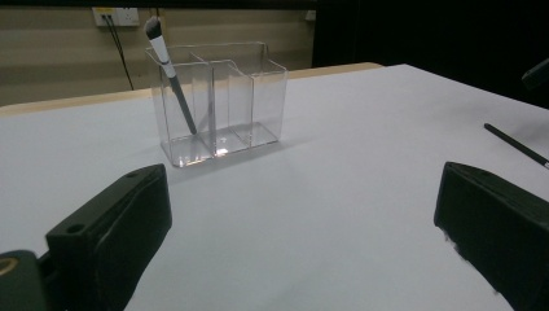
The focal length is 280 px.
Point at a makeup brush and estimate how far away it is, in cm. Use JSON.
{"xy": [153, 29], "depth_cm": 19.2}
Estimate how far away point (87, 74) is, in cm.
126.1
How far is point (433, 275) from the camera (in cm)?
19.8
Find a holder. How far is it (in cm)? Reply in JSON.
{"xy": [231, 79], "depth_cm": 25.8}
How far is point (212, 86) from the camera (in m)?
0.250
